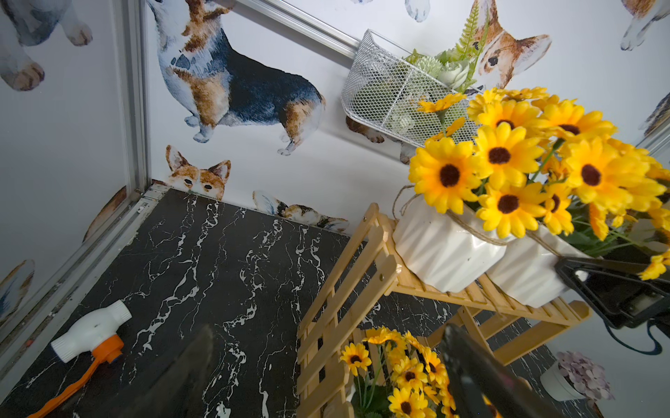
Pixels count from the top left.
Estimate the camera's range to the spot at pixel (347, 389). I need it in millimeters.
306 millimeters

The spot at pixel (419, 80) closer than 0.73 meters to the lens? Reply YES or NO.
YES

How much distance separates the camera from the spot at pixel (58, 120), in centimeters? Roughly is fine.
32 centimeters

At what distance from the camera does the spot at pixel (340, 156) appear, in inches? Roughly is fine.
23 inches

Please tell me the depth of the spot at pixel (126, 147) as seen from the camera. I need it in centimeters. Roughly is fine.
48 centimeters

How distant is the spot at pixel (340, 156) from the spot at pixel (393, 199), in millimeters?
207 millimeters

